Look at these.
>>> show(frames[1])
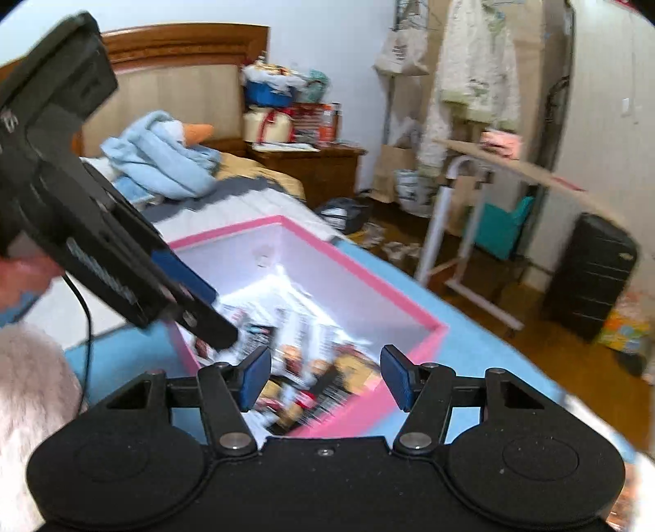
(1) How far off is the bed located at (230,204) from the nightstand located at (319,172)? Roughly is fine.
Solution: 20 in
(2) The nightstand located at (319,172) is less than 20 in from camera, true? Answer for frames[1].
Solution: No
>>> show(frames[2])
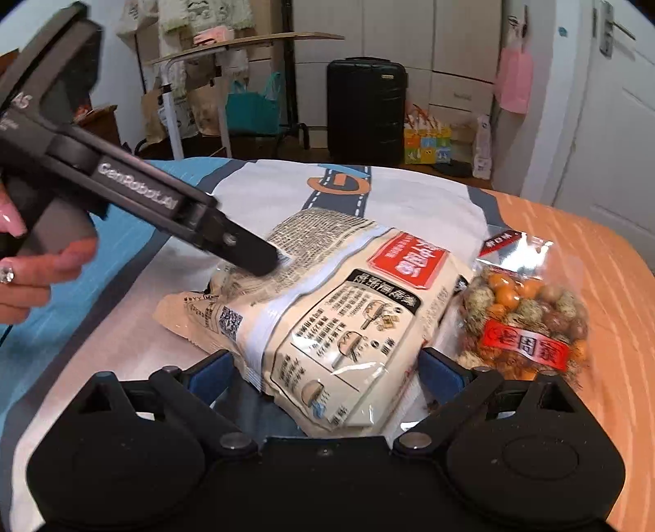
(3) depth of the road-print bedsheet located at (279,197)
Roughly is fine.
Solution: 13 in
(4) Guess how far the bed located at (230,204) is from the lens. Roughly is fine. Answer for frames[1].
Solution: 29 in
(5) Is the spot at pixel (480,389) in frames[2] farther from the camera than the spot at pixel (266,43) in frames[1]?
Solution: No
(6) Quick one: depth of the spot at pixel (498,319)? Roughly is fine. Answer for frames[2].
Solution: 6 in
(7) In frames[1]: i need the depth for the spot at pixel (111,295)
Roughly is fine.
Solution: 4 in
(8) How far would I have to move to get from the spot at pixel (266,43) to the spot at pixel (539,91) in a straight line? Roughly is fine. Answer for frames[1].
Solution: 53 in
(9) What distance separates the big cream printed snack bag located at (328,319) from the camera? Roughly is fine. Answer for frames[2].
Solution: 5 in
